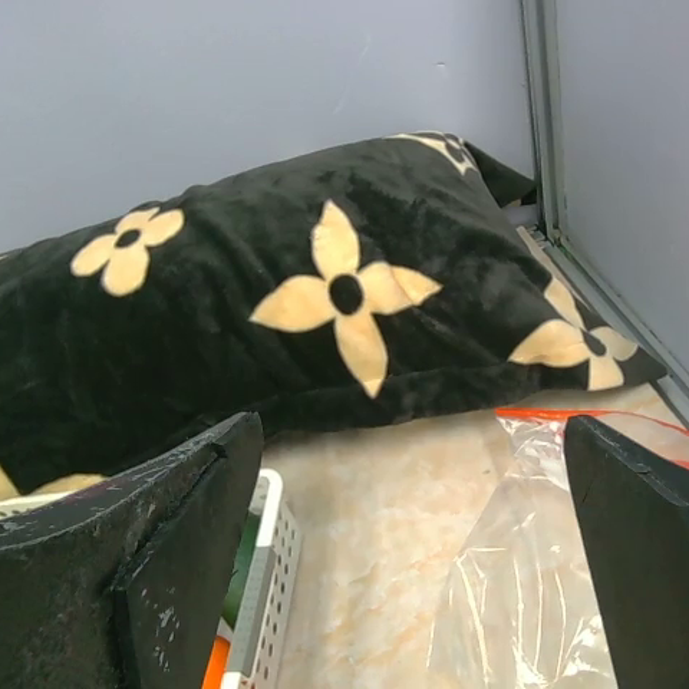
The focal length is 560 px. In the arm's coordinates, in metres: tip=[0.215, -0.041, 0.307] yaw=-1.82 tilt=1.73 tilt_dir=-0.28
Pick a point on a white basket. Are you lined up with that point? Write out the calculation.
White basket: pixel (253, 661)
Spot straight below the gripper: below the image
Offset right in the image ≈ -0.156 m
Offset up in the image ≈ 0.035 m
Image right, in the arm's axes = (cos(yaw), sin(yaw)) = (cos(-1.82), sin(-1.82)) = (-0.247, -0.969)
Image up, in the arm's axes = (-sin(yaw), cos(yaw)) = (0.969, -0.247)
Move = offset right × image right + offset up × image up = -0.156 × (-0.247, -0.969) + 0.035 × (0.969, -0.247) = (0.072, 0.143) m
New position = tip + move = (0.215, -0.041) + (0.072, 0.143) = (0.287, 0.102) m
Distance to move = √(0.072² + 0.143²) = 0.160 m
Lined up (within 0.02 m)? 0.160 ≥ 0.02, so no
